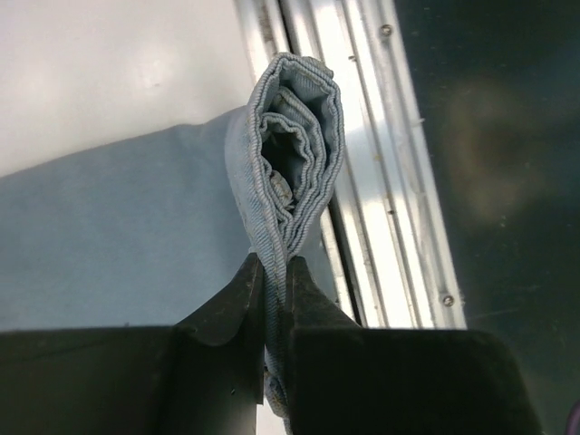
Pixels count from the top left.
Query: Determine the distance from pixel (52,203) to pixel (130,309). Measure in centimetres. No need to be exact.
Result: 11 centimetres
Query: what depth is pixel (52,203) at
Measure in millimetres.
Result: 285 millimetres
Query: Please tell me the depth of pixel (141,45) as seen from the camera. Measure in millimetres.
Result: 286 millimetres
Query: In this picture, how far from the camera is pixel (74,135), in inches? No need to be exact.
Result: 11 inches
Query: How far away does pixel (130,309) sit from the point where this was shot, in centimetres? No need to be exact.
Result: 29 centimetres
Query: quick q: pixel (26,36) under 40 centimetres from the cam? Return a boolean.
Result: True
